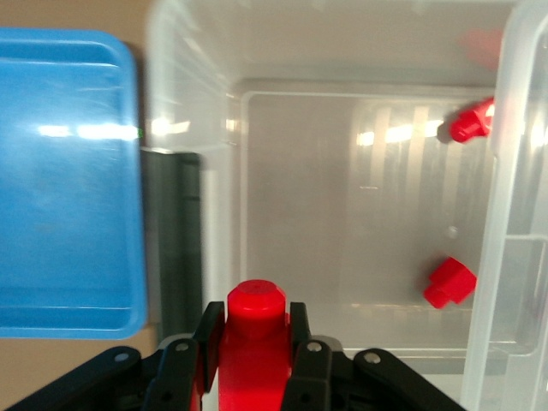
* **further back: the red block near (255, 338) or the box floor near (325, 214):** The box floor.
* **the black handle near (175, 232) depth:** 213 millimeters.
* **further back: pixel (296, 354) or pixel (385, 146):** Pixel (385, 146).
